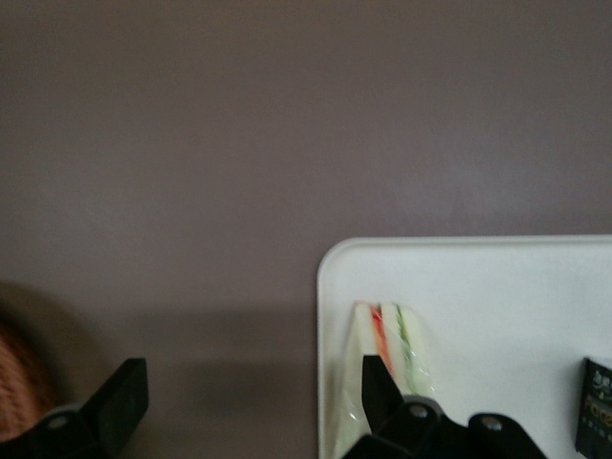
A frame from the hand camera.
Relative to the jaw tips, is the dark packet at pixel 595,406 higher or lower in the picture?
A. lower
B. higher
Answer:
A
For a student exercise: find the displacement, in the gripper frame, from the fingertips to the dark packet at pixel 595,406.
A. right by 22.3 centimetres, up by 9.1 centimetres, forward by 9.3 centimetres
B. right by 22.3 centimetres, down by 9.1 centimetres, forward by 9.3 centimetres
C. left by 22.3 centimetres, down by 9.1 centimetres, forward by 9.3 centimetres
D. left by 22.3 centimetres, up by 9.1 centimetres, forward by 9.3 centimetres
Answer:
B
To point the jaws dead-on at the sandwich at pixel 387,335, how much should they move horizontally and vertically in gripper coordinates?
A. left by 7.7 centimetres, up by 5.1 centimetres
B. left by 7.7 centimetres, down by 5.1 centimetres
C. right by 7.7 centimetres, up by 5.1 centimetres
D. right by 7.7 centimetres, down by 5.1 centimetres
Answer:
D
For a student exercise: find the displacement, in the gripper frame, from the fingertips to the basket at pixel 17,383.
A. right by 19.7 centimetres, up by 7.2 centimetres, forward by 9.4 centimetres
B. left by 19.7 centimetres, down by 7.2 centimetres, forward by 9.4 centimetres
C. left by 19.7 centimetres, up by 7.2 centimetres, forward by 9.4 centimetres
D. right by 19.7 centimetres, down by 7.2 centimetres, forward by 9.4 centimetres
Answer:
B
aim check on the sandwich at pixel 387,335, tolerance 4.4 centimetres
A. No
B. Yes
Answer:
A
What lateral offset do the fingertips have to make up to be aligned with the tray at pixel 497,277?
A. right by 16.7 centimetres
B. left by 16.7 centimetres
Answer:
A
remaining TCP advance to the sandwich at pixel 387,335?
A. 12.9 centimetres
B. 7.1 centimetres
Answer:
A
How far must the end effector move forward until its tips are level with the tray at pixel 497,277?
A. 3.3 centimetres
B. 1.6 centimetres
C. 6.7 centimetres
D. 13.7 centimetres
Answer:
D
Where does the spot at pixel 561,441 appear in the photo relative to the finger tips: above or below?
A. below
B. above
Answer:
A
